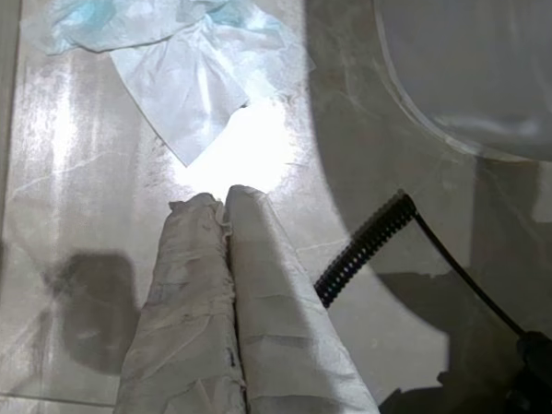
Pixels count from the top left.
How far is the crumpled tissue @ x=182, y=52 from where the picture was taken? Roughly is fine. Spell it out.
fifty-eight centimetres

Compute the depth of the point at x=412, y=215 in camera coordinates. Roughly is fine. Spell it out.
sixty-four centimetres

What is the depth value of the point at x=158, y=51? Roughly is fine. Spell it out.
fifty-eight centimetres

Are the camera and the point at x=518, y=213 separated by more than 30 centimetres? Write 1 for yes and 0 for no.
1

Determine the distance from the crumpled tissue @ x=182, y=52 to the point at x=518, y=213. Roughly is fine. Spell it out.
thirty-eight centimetres

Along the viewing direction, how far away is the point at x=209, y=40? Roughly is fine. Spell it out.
fifty-nine centimetres

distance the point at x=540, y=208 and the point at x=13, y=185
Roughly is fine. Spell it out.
fifty-three centimetres

